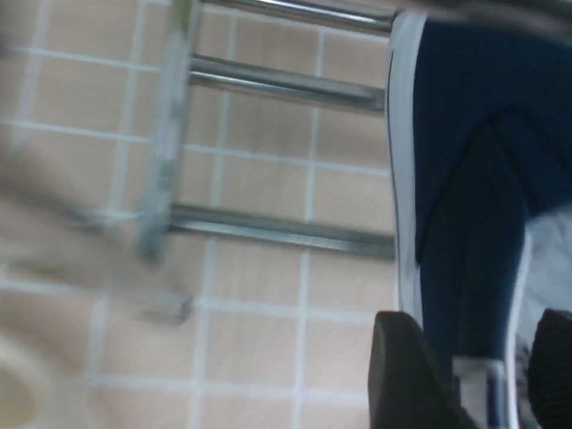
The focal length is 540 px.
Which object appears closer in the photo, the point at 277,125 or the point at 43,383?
the point at 43,383

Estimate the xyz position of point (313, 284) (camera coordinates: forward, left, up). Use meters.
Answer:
(0.278, -0.014, -0.036)

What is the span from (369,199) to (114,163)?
0.14 meters

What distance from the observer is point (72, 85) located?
28.4 cm

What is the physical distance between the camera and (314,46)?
1.043 feet

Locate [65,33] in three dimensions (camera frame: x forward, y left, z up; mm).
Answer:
(292, 120, 99)

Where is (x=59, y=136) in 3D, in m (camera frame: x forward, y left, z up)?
(0.277, 0.118, 0.041)

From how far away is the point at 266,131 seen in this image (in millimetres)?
293

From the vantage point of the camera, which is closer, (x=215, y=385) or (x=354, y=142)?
(x=215, y=385)

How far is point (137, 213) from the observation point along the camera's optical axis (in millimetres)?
274

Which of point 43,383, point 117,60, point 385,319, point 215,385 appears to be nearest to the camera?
point 385,319

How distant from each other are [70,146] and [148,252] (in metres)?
0.07

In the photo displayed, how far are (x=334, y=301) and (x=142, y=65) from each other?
6.48 inches

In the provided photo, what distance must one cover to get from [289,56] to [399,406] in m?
0.26

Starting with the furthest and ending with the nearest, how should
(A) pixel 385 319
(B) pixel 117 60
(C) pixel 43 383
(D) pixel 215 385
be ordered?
(B) pixel 117 60
(D) pixel 215 385
(C) pixel 43 383
(A) pixel 385 319

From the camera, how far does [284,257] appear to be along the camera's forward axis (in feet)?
0.92

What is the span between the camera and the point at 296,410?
0.865 feet

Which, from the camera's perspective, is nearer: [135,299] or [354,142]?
[135,299]

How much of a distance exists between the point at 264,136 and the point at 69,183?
0.341 ft

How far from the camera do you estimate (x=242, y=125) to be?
292mm

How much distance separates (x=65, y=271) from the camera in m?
0.26

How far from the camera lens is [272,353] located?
10.55 inches

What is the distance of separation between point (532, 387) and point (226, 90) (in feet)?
0.74
